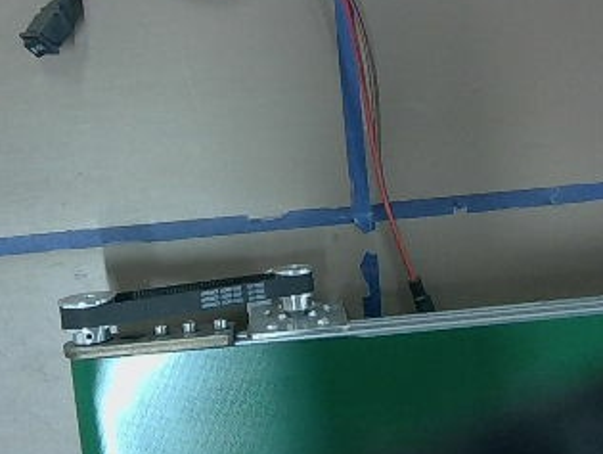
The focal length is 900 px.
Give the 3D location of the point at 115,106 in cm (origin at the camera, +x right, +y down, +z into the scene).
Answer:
(-9.9, -6.4, 47.6)

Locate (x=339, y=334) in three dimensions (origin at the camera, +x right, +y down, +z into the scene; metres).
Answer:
(0.017, 0.049, 0.412)

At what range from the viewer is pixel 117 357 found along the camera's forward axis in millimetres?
407

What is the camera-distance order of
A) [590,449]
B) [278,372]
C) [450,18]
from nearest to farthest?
[590,449] → [278,372] → [450,18]

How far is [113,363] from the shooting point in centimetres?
40.8

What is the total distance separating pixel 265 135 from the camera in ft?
1.577

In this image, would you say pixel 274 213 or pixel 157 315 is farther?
pixel 274 213

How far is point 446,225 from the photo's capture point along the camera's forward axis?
49.3 cm

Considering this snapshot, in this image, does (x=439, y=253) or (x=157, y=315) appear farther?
(x=439, y=253)

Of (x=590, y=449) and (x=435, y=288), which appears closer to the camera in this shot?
(x=590, y=449)

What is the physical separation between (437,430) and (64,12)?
0.911 feet

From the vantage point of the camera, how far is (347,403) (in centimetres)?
41.6

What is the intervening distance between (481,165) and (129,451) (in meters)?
0.236

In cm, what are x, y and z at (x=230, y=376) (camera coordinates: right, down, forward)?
(-3.3, 6.9, 41.1)

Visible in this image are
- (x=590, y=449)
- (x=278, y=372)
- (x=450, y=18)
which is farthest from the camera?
(x=450, y=18)

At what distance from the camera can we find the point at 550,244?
0.497 metres

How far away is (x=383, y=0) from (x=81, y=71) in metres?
0.163

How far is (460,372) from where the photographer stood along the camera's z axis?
41.8 cm

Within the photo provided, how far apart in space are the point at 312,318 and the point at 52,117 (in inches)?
6.99

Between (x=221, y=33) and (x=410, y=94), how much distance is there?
0.105m

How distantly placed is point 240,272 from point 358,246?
0.220 feet

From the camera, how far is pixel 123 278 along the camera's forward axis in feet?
1.621

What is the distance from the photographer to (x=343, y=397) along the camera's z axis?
1.362 ft
